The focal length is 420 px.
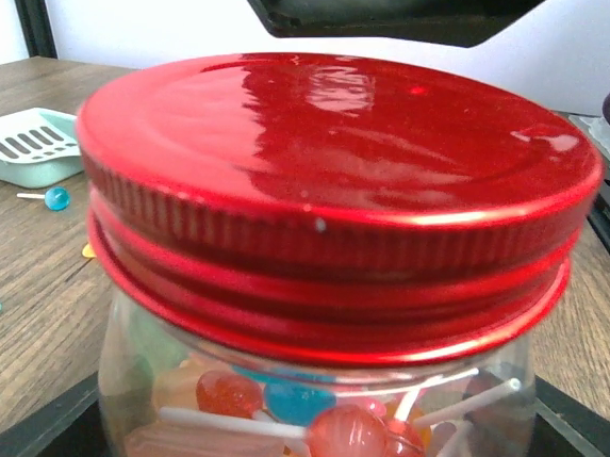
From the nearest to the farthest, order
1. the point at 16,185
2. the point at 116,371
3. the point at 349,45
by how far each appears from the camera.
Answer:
the point at 116,371 → the point at 16,185 → the point at 349,45

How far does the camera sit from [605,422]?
6.0 centimetres

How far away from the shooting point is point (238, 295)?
0.152 feet

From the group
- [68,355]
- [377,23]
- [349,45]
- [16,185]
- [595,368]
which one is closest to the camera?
[377,23]

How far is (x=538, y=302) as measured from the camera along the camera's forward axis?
0.055 m

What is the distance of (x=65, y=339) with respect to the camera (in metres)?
0.172

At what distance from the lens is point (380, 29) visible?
110mm

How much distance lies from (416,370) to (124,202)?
1.57 inches

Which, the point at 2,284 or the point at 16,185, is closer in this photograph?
the point at 2,284

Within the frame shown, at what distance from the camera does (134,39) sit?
642mm

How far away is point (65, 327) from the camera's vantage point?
17.8 cm

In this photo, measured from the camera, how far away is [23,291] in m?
0.192

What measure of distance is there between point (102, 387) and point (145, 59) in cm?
68.9

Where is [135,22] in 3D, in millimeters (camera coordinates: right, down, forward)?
(-258, -313, 628)

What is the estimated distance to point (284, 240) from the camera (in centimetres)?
4.1

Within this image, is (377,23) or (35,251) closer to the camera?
(377,23)

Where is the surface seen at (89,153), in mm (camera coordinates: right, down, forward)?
(-25, -9, 47)

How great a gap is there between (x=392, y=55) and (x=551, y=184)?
1.895 feet

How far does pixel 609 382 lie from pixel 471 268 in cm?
18.9

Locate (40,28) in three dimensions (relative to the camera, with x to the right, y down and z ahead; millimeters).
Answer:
(-423, -321, 659)

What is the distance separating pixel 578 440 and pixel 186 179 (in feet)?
0.201

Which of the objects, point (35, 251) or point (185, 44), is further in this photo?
point (185, 44)
